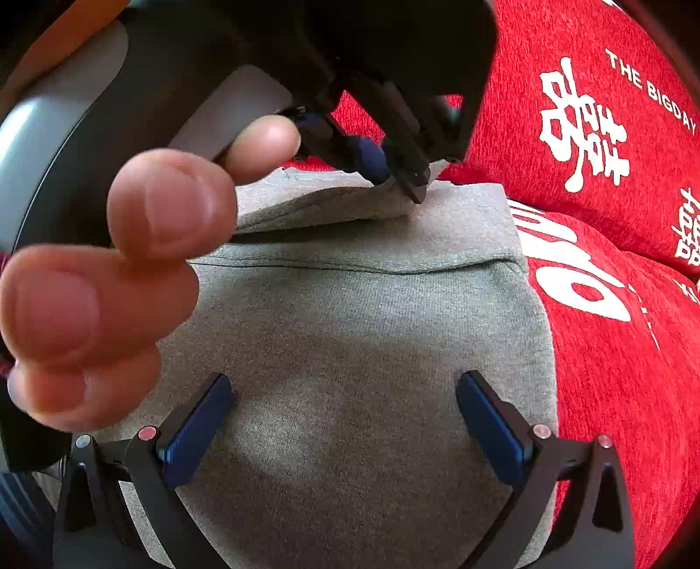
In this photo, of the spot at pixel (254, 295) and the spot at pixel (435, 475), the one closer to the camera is the spot at pixel (435, 475).
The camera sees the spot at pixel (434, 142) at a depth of 8.9 centimeters.
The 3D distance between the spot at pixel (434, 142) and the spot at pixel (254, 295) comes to 12.3 centimeters.
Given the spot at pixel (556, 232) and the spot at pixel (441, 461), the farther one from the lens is the spot at pixel (556, 232).
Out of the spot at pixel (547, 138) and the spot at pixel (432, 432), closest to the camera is the spot at pixel (432, 432).
